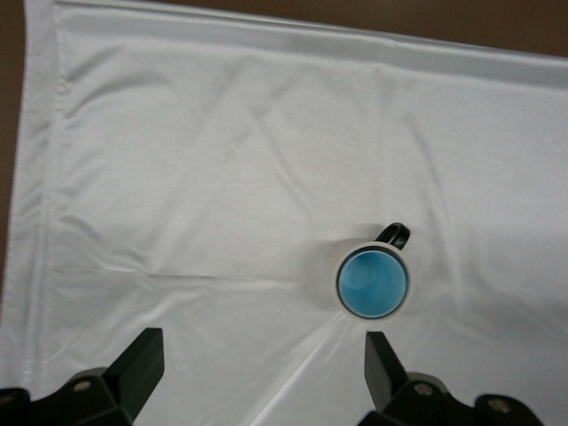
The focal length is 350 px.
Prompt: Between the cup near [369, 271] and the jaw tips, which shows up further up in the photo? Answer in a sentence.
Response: In the photo, the cup near [369, 271] appears further up.

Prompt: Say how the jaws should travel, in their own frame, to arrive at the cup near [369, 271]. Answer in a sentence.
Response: Move 0.119 m to the right, 0.034 m down and 0.287 m forward.

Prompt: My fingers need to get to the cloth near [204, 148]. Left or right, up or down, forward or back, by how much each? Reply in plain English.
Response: 0.102 m to the left, 0.128 m up and 0.316 m forward in the gripper frame.

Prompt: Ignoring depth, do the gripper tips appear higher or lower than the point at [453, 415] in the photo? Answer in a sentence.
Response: In the photo, the gripper tips appear higher than the point at [453, 415].

